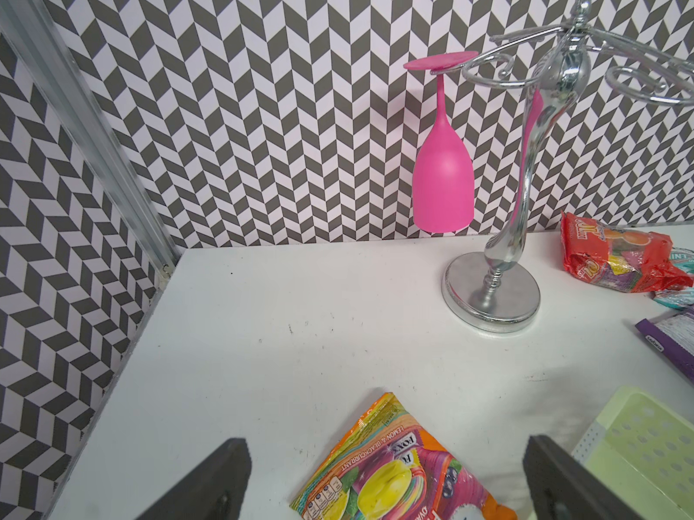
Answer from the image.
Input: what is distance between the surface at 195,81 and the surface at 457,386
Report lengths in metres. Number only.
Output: 0.490
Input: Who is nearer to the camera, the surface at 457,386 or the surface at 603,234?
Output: surface at 457,386
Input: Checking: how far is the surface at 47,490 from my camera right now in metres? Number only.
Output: 0.332
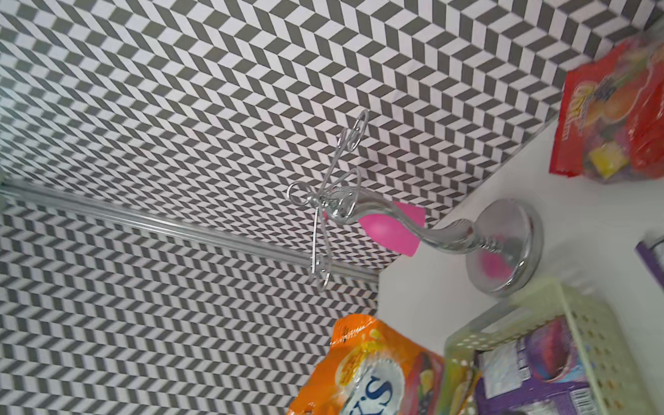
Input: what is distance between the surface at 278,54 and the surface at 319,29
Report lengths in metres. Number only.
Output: 0.070
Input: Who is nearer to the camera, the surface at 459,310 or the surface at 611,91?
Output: surface at 611,91
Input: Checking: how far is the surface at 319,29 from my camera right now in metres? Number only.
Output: 0.451
